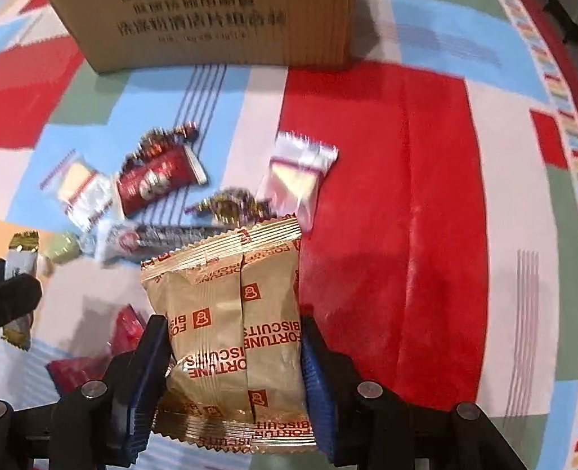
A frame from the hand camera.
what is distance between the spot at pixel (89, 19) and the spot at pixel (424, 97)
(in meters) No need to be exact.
0.28 m.

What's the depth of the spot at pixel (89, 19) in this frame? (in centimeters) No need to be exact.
20 cm.

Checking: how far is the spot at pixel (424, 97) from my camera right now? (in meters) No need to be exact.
0.25 m.

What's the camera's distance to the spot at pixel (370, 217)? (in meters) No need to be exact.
0.22 m.

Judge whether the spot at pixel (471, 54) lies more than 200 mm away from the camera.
Yes.

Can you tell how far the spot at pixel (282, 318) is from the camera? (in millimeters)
104 mm.

